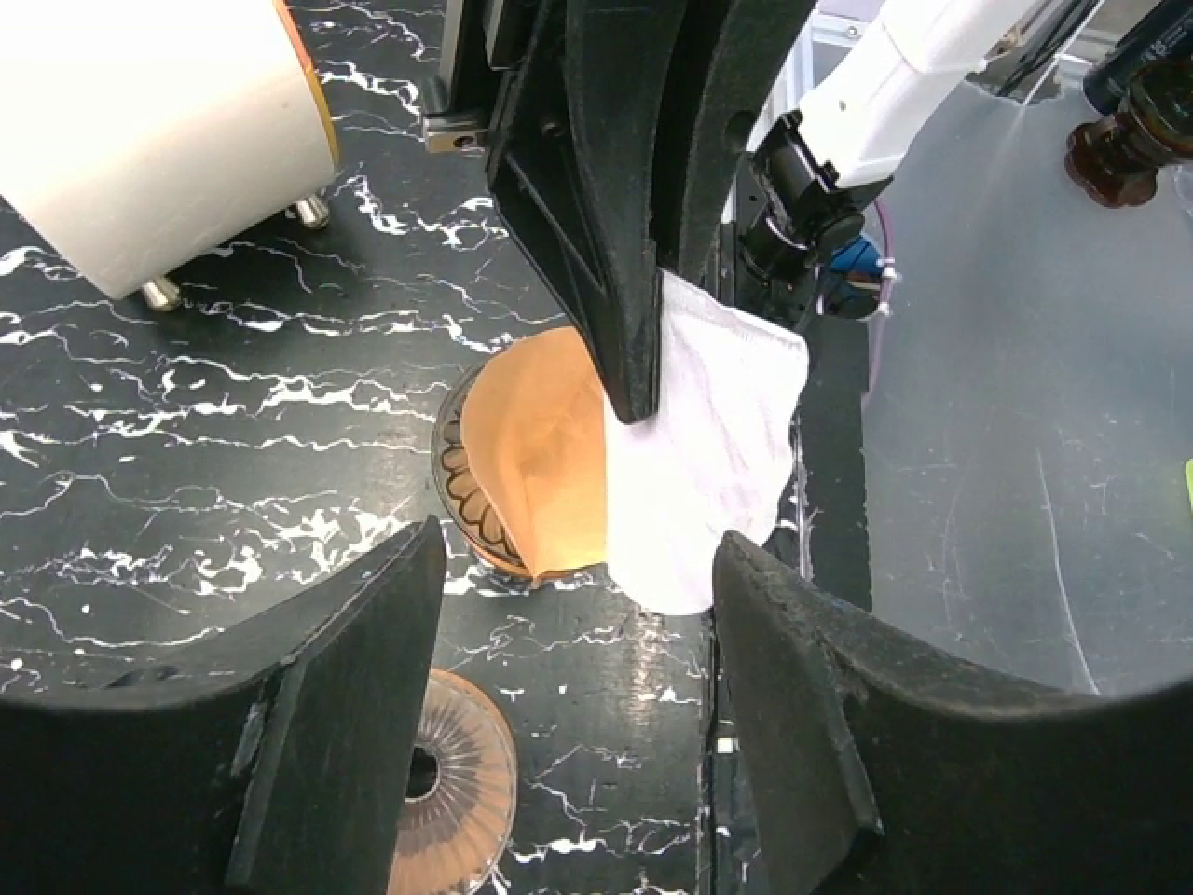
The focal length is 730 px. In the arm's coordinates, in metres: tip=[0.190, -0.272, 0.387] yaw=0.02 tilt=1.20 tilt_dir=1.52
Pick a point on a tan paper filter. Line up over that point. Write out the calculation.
Tan paper filter: at (532, 424)
Spot straight below the gripper: (493, 654)
Offset right in the image ≈ 0.007 m
Offset up in the image ≈ 0.099 m
Image right, in the arm's axes = (cos(yaw), sin(yaw)) = (cos(0.02), sin(0.02)) = (1.000, 0.020)
Image up, in the arm's axes = (-sin(yaw), cos(yaw)) = (-0.020, 1.000)
Move = offset right * image right + offset up * image up = 0.007 * (1.000, 0.020) + 0.099 * (-0.020, 1.000) = (0.005, 0.099) m
Target = tip + move = (0.190, -0.272) + (0.005, 0.099) = (0.195, -0.173) m
Length of the move = sqrt(0.005^2 + 0.099^2) = 0.099 m
Lined up already (within 0.02 m)? 0.099 >= 0.02, so no
